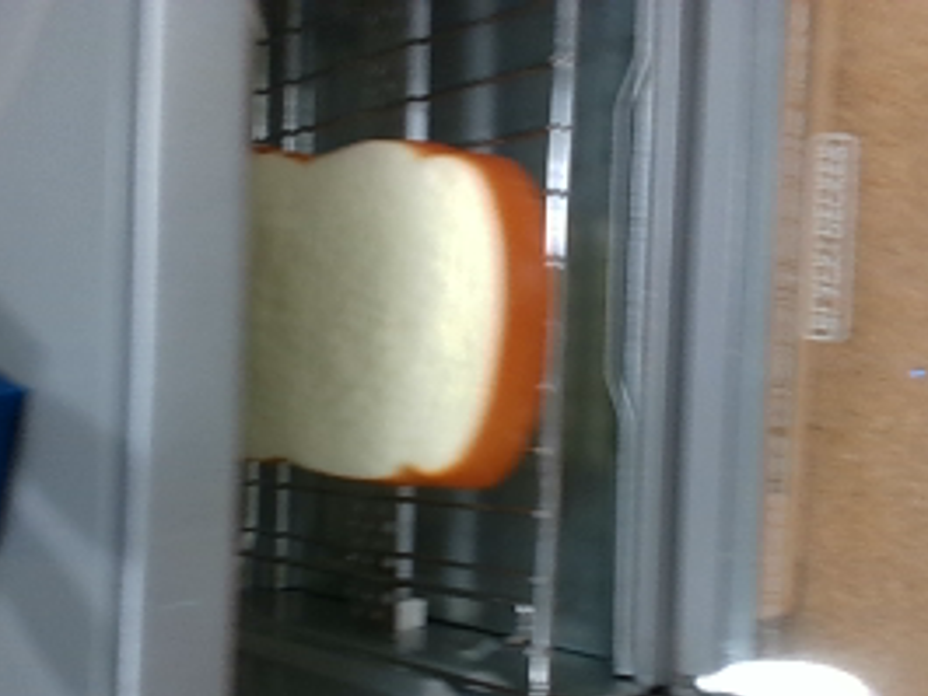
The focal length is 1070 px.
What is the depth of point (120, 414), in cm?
24.3
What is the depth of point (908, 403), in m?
0.359
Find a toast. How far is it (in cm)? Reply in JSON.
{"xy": [397, 316], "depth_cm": 30.8}
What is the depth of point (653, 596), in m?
0.333
